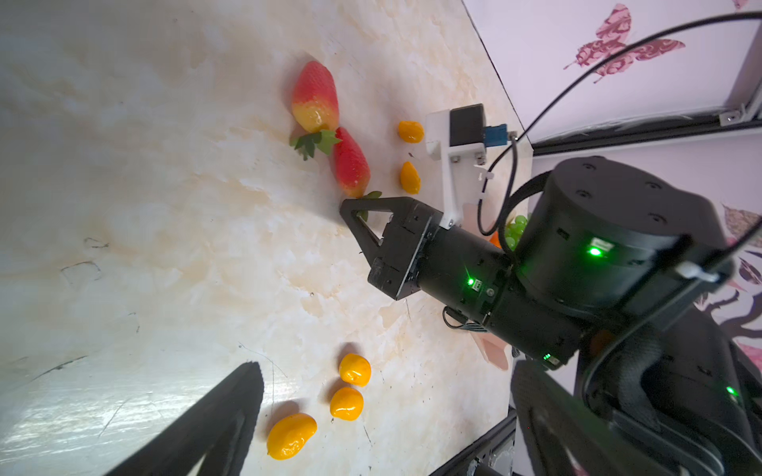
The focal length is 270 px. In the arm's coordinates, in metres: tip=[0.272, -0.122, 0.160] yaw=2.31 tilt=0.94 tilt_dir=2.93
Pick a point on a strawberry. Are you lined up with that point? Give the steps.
Strawberry: at (350, 164)
Where the gripper would land if lowered vertically: (232, 306)
Error right in the picture ≈ 0.086 m
Error up in the picture ≈ 0.107 m
Picture right, in the arm's axes = (cos(yaw), sin(yaw)) = (cos(2.31), sin(2.31)) = (-0.674, 0.739)
Picture up, in the arm's axes = (-sin(yaw), cos(yaw)) = (-0.739, -0.674)
Move = error right · picture right + error up · picture up = 0.086 · (-0.674, 0.739) + 0.107 · (-0.739, -0.674) = (-0.137, -0.009) m
Target = tip + move = (0.272, -0.122) + (-0.137, -0.009) = (0.135, -0.131) m
Distance to move = √((-0.137)² + (-0.009)²) = 0.137 m
Lined up (within 0.02 m)? 0.137 ≥ 0.02, so no
